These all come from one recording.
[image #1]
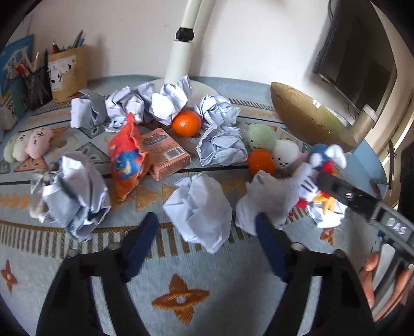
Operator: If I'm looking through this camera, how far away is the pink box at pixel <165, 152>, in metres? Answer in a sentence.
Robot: The pink box at pixel <165, 152> is at a depth of 0.160 metres.
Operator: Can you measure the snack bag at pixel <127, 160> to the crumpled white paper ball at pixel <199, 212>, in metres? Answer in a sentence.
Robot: The straight-line distance between the snack bag at pixel <127, 160> and the crumpled white paper ball at pixel <199, 212> is 0.080 metres.
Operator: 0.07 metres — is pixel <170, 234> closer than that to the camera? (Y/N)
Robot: N
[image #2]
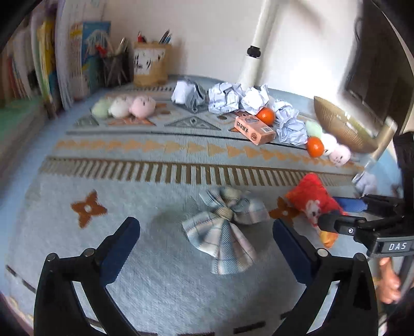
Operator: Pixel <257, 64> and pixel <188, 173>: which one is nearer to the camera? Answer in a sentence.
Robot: Of pixel <188, 173> and pixel <257, 64>, the one nearer the lens is pixel <188, 173>.
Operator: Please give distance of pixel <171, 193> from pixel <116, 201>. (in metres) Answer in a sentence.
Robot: The actual distance between pixel <171, 193> and pixel <116, 201> is close to 0.055 metres.
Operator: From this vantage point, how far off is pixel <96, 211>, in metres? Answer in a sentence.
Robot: The depth of pixel <96, 211> is 0.120 metres.
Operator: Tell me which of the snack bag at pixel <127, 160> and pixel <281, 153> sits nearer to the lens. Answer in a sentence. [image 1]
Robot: Out of the snack bag at pixel <127, 160> and pixel <281, 153>, closest to the camera is the snack bag at pixel <127, 160>.
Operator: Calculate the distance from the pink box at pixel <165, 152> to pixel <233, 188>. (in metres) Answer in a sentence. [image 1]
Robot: Measured point to point, the pink box at pixel <165, 152> and pixel <233, 188> are 0.083 metres apart.
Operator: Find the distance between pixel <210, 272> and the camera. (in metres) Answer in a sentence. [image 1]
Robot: In camera coordinates, pixel <210, 272> has a depth of 0.112 metres.
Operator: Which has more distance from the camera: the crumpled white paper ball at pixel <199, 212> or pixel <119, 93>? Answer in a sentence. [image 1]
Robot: Depth comparison of pixel <119, 93> and the crumpled white paper ball at pixel <199, 212>: the farther is pixel <119, 93>.
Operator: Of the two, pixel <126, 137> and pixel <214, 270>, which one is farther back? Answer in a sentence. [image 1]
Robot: Measured from the camera, the farther of pixel <126, 137> and pixel <214, 270> is pixel <126, 137>.
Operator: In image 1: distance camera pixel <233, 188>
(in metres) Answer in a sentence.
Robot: From the lens, pixel <233, 188> is about 0.177 metres away.
